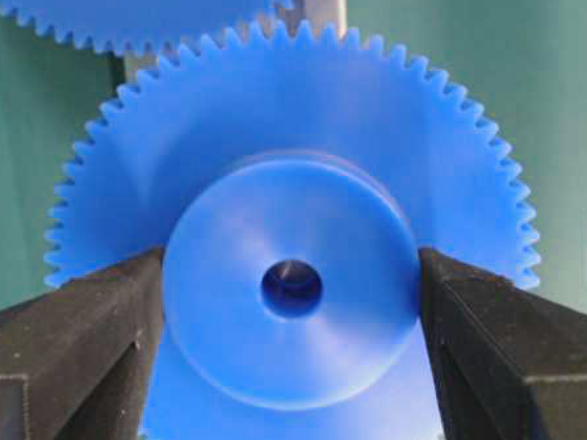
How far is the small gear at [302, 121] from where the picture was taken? Approximately 166 millimeters
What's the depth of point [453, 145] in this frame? Approximately 165 millimeters
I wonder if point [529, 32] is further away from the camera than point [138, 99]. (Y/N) Y
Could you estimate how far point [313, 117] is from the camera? Approximately 165 millimeters
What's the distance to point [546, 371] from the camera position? Approximately 98 millimeters
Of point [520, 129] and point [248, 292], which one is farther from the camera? Point [520, 129]
